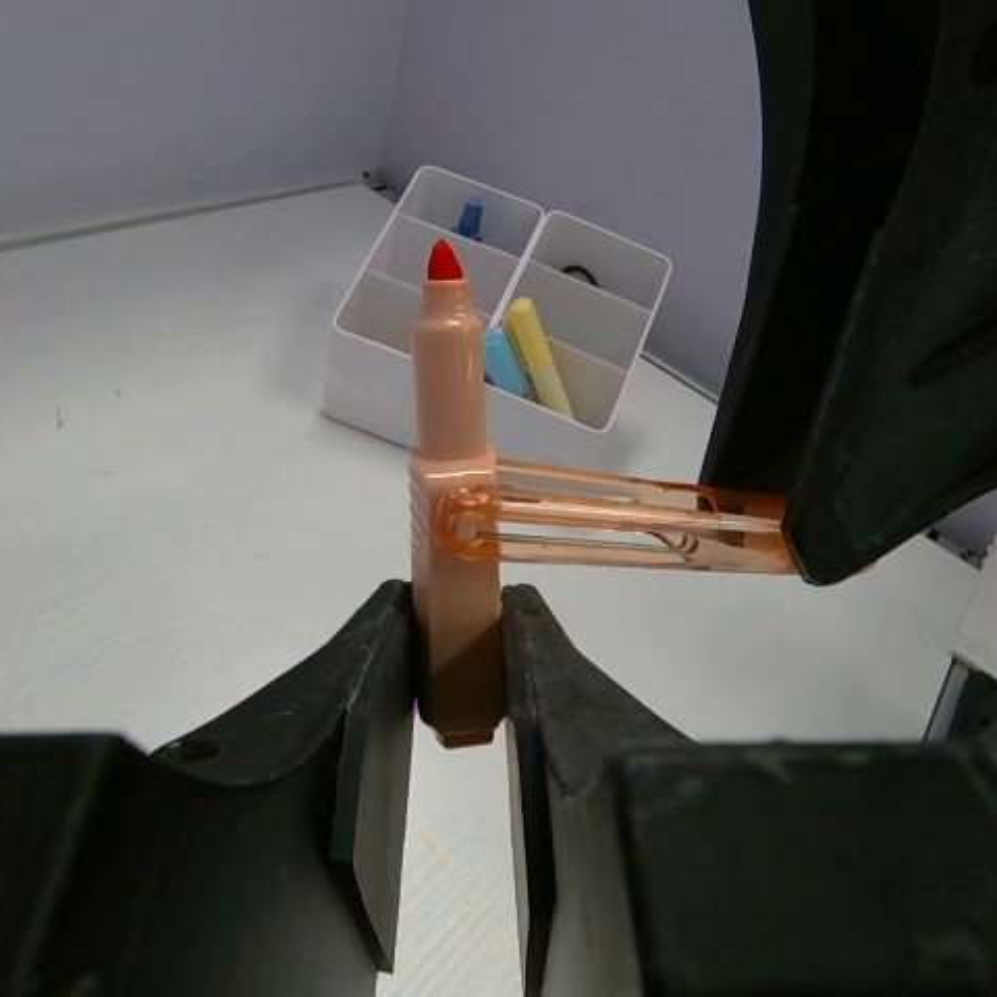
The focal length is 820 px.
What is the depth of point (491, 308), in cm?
57.4
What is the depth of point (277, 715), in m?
0.086
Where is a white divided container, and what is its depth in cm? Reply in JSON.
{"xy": [599, 322], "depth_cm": 55.9}
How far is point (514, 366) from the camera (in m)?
0.506
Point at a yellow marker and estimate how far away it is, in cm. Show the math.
Position in the image: (520, 316)
Edge pixels: (514, 302), (553, 410)
Apparent span = √((553 - 514)² + (410 - 302)²) = 115 px
True span ≈ 7.3 cm
Depth = focal length · true span / apparent span = 820 · 7.3 / 115 = 52.1 cm
